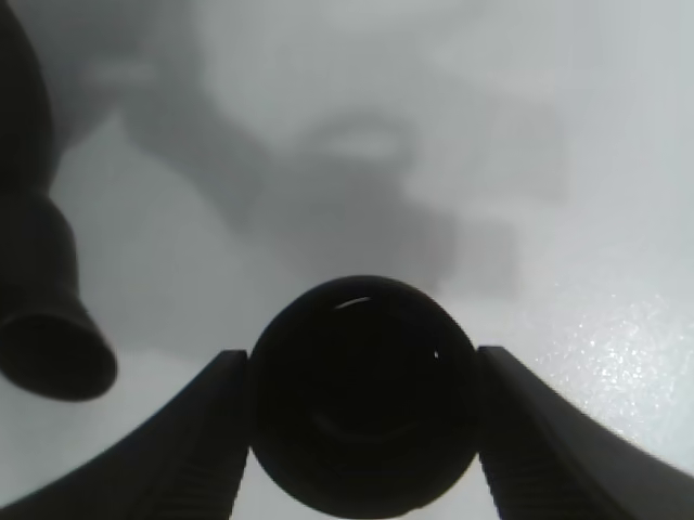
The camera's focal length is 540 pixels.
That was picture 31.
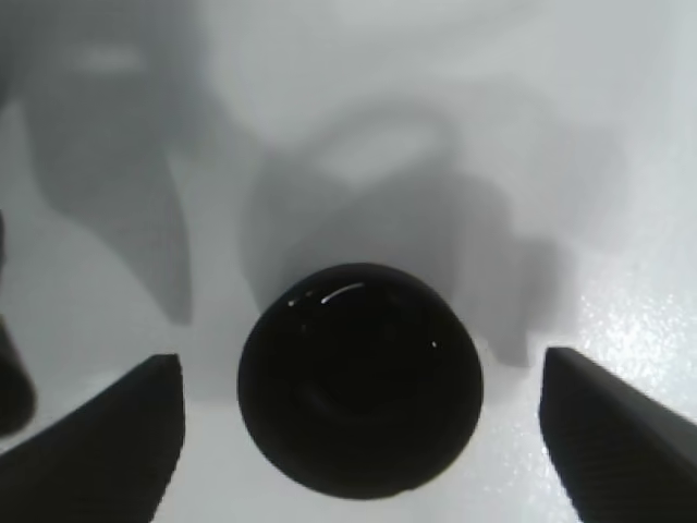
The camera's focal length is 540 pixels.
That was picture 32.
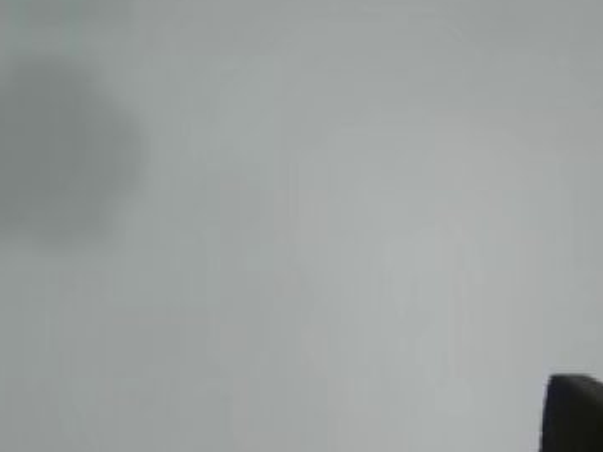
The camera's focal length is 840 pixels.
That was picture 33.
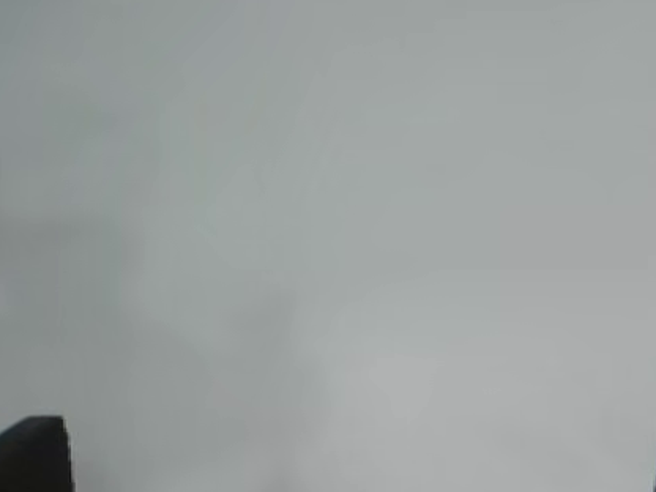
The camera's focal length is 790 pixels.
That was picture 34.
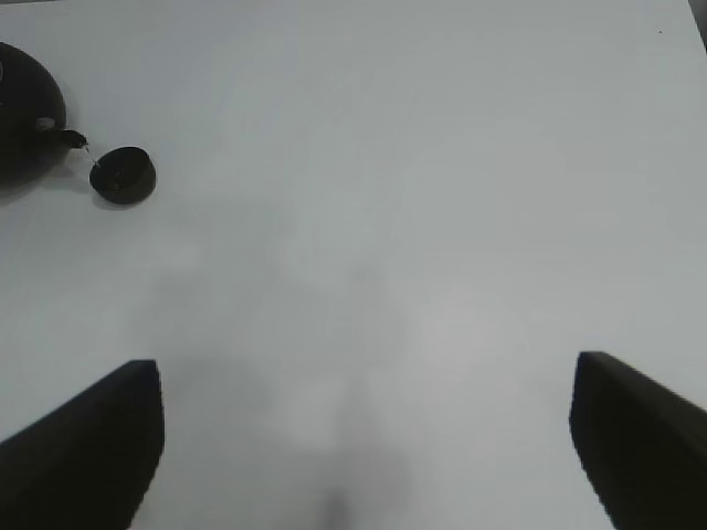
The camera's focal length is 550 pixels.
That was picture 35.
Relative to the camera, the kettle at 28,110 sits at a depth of 0.411 meters.
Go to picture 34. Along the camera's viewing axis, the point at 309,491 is 0.350 meters out.
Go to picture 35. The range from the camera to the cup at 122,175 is 0.424 meters.
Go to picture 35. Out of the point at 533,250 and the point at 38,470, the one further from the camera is the point at 533,250.
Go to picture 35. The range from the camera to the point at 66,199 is 0.443 meters.
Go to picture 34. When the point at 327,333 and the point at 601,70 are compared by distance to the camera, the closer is the point at 327,333.
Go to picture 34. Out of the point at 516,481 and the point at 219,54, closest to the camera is the point at 516,481.
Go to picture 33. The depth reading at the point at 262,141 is 0.310 meters.
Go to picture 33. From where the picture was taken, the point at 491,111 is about 0.324 meters away.
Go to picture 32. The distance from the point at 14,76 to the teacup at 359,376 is 0.128 meters.
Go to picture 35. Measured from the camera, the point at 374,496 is 0.311 meters away.
